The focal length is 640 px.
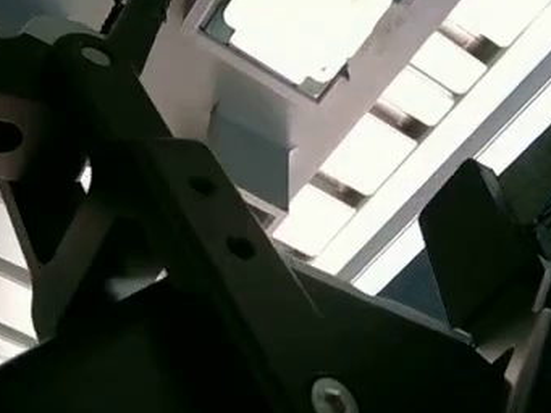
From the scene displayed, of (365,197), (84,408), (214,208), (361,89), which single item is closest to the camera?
(84,408)

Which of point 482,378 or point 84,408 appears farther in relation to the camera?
point 482,378

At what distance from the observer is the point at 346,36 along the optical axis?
201 mm

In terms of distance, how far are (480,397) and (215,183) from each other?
0.046 m

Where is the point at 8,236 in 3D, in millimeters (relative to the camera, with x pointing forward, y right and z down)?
(282, -117, 13)

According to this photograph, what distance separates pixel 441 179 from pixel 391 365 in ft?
0.617

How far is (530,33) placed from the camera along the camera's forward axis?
8.80 inches

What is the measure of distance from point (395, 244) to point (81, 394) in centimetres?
22.9

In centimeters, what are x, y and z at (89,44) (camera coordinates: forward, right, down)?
(10.8, -3.2, -2.8)

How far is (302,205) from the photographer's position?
0.893 ft

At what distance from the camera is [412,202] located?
271 millimetres

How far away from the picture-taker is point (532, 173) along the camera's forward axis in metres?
1.274

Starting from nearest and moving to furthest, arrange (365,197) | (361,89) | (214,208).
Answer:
1. (214,208)
2. (361,89)
3. (365,197)

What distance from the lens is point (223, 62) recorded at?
0.737ft

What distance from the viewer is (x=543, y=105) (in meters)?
0.240

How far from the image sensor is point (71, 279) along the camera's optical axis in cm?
10.3

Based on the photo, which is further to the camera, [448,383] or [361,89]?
[361,89]

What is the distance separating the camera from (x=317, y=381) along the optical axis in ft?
0.230

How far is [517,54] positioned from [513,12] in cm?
1.7

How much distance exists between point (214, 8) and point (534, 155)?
1.172 m

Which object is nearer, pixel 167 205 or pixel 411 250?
pixel 167 205

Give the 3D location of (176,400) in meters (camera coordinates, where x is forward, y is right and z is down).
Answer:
(0.069, -0.010, 0.020)

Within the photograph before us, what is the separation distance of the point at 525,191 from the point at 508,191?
0.119ft
